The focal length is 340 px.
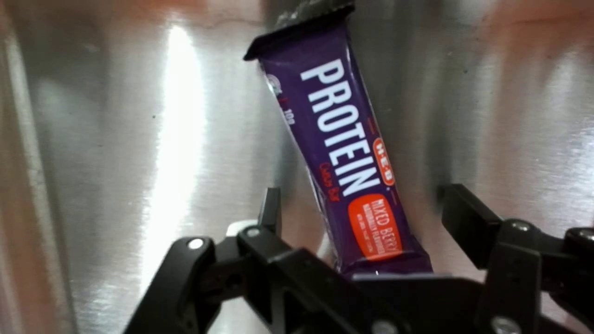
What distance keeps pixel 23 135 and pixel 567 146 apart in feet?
0.824

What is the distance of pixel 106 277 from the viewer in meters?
0.191

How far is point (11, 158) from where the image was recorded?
0.158 meters

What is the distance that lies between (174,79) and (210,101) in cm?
1.9

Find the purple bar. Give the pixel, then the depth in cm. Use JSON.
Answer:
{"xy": [338, 139], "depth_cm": 14.3}

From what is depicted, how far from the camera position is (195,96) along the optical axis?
16.1 centimetres

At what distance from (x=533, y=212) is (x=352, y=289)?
0.128m

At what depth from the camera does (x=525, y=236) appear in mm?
108

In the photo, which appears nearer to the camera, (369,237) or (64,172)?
(369,237)

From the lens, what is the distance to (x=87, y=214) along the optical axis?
181mm

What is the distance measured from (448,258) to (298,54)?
12.5 cm

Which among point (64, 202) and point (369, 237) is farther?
point (64, 202)

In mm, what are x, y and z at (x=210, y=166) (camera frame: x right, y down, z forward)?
(-45, 2, 170)

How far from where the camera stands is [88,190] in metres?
0.178

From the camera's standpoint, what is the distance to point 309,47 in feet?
0.443

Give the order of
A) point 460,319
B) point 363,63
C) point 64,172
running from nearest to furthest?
point 460,319 → point 363,63 → point 64,172

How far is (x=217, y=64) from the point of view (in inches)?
6.16

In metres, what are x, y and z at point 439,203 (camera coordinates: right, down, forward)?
(0.068, 0.020, 0.166)
